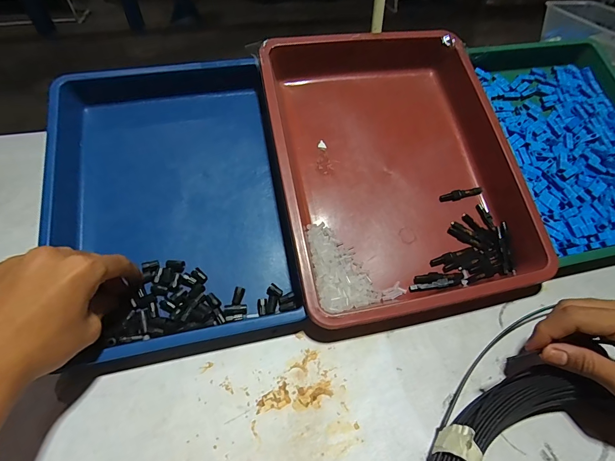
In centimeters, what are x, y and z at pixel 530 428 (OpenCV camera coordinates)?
(18.4, 16.4, 27.0)

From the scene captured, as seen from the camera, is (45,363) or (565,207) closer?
(45,363)

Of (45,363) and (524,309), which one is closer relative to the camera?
(45,363)

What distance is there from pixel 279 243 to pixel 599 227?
37.9 cm

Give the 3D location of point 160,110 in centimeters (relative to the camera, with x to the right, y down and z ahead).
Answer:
(-17.8, -14.8, 44.8)

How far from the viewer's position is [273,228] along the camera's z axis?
393 millimetres

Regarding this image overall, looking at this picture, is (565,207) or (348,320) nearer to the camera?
(348,320)

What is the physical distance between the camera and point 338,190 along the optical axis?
16.30 inches

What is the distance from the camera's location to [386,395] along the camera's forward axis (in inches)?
11.76

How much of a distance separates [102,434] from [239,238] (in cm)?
20.2

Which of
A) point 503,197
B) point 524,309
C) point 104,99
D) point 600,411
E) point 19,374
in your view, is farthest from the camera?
point 104,99

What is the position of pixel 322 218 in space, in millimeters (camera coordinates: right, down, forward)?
(18, -13, 393)

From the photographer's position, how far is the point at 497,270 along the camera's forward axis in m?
0.378

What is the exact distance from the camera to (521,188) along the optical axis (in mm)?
369

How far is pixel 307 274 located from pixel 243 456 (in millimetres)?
152

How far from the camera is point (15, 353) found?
229 mm

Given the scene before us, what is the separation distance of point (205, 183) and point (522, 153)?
395mm

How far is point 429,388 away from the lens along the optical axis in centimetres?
30.0

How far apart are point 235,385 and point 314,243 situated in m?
0.154

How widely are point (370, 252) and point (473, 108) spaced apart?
0.231 meters

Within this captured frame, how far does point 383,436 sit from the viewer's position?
27.7 centimetres

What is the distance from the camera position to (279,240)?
0.388 meters

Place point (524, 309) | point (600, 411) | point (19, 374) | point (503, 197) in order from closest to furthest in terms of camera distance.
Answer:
point (19, 374) → point (600, 411) → point (524, 309) → point (503, 197)
